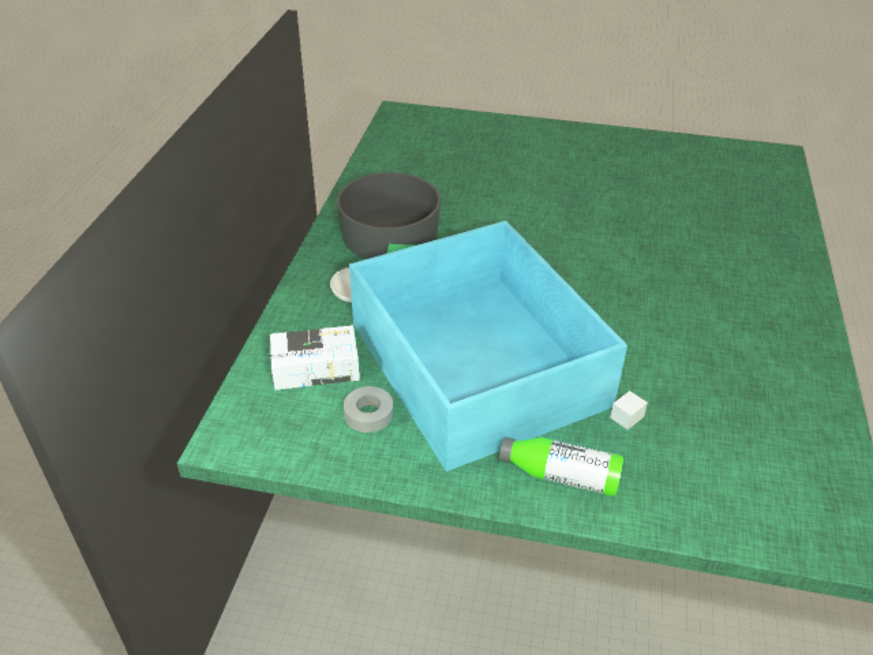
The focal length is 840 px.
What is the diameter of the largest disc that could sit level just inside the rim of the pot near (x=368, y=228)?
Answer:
around 16.0 cm
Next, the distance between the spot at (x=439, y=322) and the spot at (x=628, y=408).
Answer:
around 30.8 cm
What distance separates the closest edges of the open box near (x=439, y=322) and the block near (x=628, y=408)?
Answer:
around 0.9 cm
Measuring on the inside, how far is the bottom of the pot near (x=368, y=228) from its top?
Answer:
around 6.6 cm
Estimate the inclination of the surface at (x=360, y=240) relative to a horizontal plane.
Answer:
around 85 degrees
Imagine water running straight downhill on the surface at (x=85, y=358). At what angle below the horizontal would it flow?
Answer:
around 90 degrees
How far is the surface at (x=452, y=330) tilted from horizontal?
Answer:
around 0 degrees
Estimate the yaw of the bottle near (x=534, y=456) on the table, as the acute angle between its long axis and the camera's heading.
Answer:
around 73 degrees
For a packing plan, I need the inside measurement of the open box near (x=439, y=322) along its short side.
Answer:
around 23.8 cm
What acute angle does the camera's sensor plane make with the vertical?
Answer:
around 41 degrees
